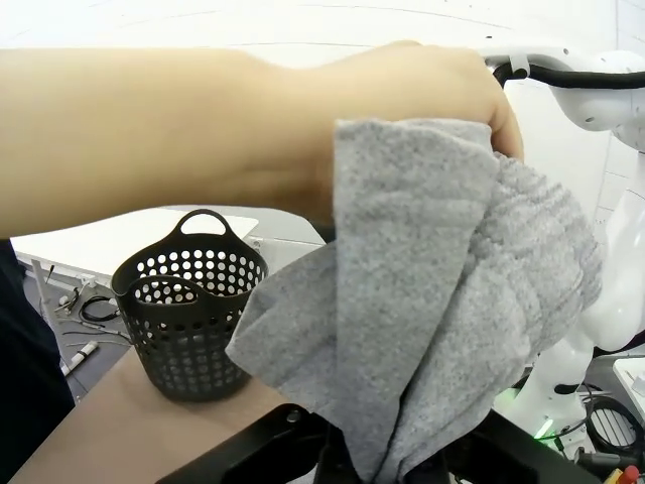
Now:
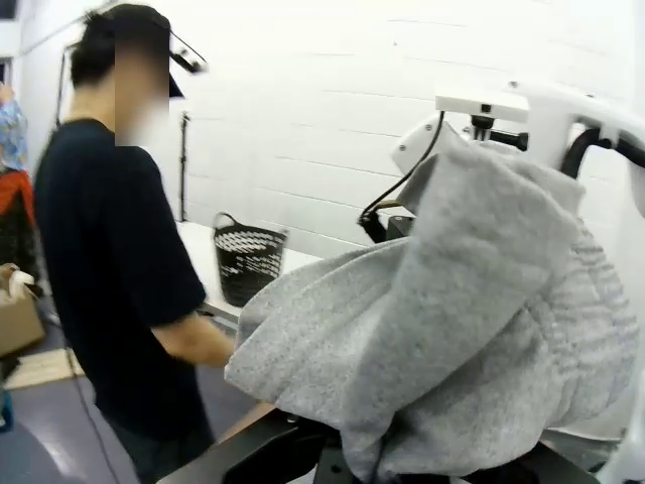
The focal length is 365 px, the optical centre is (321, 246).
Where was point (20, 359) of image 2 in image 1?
out of view
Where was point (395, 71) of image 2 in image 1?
[262, 19]
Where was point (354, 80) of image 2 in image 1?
[220, 33]
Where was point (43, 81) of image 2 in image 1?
out of view
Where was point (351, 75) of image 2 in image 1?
[217, 28]
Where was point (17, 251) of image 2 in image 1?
out of view
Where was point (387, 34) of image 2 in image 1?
out of view
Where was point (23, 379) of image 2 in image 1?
out of view
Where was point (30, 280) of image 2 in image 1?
out of view
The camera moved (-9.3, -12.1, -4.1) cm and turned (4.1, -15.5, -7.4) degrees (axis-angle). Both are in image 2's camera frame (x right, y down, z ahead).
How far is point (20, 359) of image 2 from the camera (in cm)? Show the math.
Same point in image 1: out of view, so can't triangulate
Estimated depth ≈ 174.2 cm
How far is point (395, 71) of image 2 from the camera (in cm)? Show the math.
Same point in image 1: (262, 19)
Lens distortion: too large to triangulate
Estimated depth ≈ 159.4 cm
